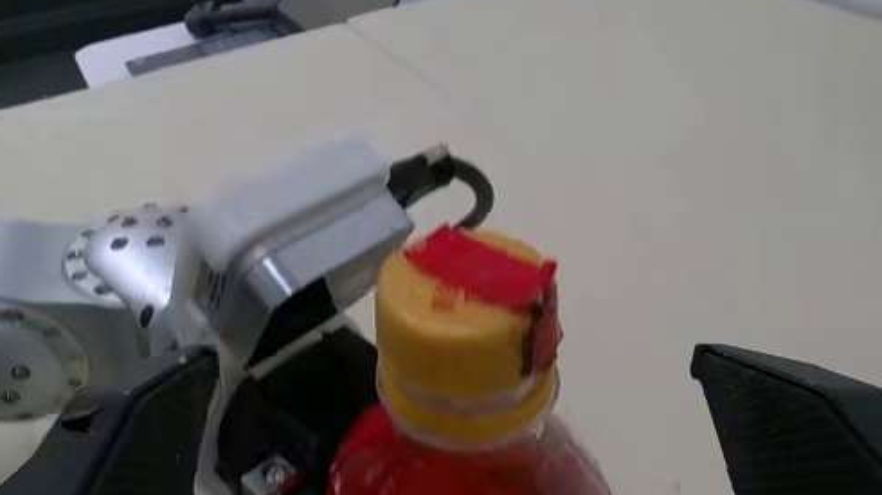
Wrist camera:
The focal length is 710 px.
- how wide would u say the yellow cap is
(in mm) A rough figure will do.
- Roughly 31 mm.
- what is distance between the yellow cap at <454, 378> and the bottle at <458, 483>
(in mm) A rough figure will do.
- Just about 28 mm.
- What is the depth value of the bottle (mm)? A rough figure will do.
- About 123 mm.
